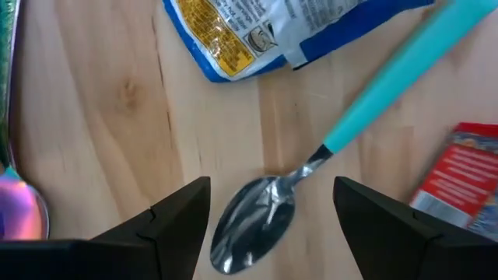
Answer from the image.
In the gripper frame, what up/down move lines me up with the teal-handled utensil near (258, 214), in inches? down 1.0 inches
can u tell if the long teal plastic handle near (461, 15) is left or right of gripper right
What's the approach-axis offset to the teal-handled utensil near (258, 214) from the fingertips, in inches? approximately 0.6 inches
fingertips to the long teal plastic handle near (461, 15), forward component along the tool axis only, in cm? approximately 3.4 centimetres
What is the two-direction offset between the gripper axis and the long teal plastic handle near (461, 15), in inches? right 3.5 inches and up 2.8 inches
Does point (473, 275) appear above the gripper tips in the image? no
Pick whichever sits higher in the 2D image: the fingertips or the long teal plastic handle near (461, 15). the long teal plastic handle near (461, 15)
